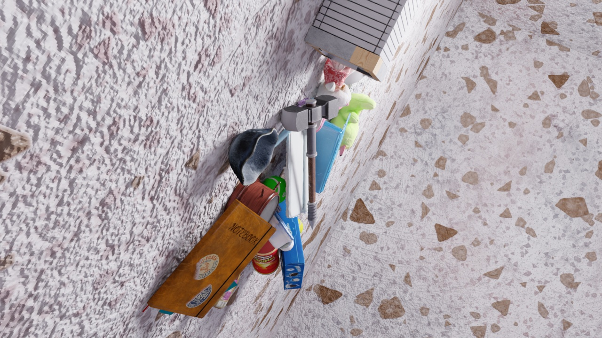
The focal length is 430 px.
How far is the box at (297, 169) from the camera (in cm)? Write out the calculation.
Endpoints: (295, 131), (297, 216)
Physical size ≈ 20.3 cm
Size in pixels = √((297 - 295)² + (216 - 131)²) = 85 px
Depth = focal length · physical size / size in pixels = 430 · 20.3 / 85 = 102.7 cm
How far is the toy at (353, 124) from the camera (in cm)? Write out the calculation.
Endpoints: (372, 99), (339, 155)
Physical size ≈ 19.4 cm
Size in pixels = √((372 - 339)² + (155 - 99)²) = 65 px
Depth = focal length · physical size / size in pixels = 430 · 19.4 / 65 = 128.3 cm
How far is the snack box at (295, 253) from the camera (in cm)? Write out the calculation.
Endpoints: (285, 199), (294, 288)
Physical size ≈ 25.6 cm
Size in pixels = √((294 - 285)² + (288 - 199)²) = 89 px
Depth = focal length · physical size / size in pixels = 430 · 25.6 / 89 = 123.7 cm
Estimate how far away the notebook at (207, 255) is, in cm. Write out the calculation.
Endpoints: (255, 213), (171, 312)
Physical size ≈ 24.7 cm
Size in pixels = √((255 - 171)² + (312 - 213)²) = 130 px
Depth = focal length · physical size / size in pixels = 430 · 24.7 / 130 = 81.7 cm
